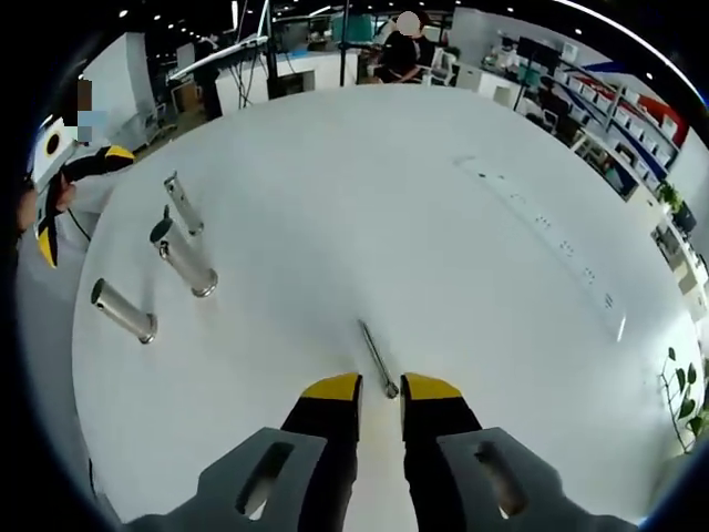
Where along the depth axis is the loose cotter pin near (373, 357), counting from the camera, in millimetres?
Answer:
Somewhere near 137 millimetres.
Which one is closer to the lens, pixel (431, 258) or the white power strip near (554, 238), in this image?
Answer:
Pixel (431, 258) is closer to the camera.
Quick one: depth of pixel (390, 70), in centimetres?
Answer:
I'd say 155 centimetres.
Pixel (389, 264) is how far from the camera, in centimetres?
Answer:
Pixel (389, 264) sits about 18 centimetres away.
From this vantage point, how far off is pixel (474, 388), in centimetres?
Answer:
Its depth is about 13 centimetres.
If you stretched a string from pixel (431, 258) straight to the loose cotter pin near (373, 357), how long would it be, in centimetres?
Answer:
Approximately 9 centimetres.
